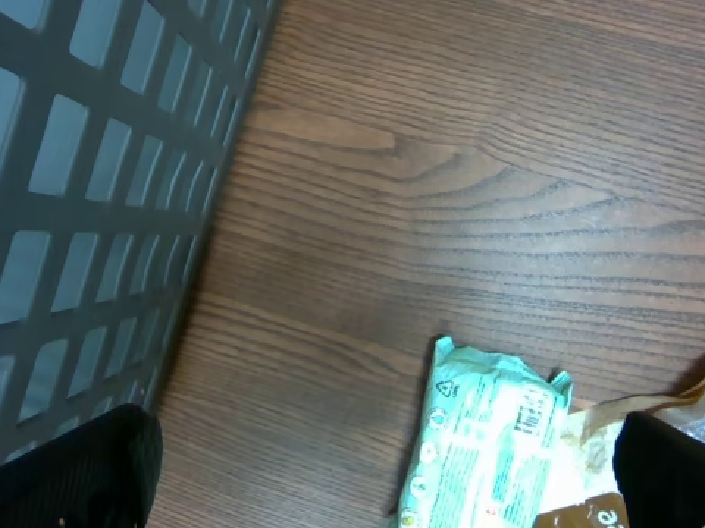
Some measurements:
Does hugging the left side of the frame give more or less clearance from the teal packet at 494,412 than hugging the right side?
more
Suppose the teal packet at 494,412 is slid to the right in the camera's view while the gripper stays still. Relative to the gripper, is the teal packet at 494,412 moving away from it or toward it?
away from it
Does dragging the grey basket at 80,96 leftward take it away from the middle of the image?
yes
